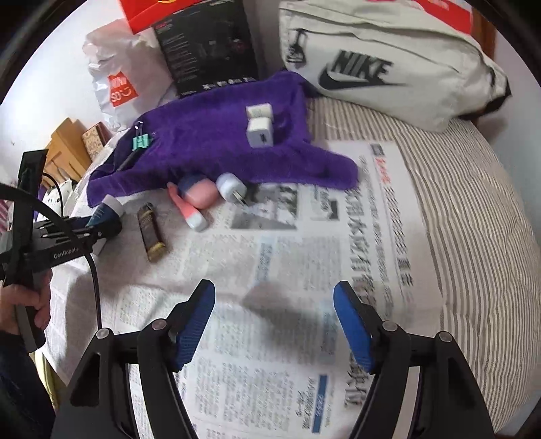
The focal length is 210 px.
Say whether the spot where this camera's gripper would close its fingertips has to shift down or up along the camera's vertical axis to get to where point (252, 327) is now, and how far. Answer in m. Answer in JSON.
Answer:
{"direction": "down", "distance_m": 0.031}

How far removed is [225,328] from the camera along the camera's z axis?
136 millimetres

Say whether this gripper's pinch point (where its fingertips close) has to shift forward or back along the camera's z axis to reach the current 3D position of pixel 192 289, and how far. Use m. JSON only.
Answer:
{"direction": "forward", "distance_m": 0.027}

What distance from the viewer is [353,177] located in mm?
177

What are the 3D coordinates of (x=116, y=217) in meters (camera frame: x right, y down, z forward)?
(-0.195, -0.015, 0.203)

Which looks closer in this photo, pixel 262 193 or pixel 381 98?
pixel 262 193

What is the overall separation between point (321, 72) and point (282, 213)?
0.25 meters

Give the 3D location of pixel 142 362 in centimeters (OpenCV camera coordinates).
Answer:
(-4.5, 4.5, 4.9)

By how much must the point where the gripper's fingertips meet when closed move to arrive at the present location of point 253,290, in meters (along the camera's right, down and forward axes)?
(-0.017, 0.008, 0.019)

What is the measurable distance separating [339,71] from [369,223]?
24.4cm

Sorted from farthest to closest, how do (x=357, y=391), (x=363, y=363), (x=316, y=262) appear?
(x=316, y=262) → (x=357, y=391) → (x=363, y=363)

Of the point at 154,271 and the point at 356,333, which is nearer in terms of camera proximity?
the point at 356,333

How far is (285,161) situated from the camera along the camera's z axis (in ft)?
0.60

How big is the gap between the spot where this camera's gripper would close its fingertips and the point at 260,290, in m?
0.02

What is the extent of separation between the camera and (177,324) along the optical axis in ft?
0.24

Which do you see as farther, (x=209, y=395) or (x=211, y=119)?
(x=211, y=119)

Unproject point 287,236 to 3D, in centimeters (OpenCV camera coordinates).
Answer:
(1.0, 0.5, 17.2)

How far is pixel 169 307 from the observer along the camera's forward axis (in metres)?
0.15

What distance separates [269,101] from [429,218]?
0.29 meters

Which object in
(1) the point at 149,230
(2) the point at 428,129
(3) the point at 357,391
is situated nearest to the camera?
(3) the point at 357,391

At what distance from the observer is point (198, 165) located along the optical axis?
196 millimetres

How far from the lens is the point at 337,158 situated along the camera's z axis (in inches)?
6.75

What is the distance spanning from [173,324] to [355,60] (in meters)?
0.35

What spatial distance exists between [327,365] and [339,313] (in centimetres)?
4.8

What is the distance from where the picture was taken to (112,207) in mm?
199

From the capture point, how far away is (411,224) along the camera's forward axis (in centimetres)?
15.4

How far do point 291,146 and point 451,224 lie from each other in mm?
175
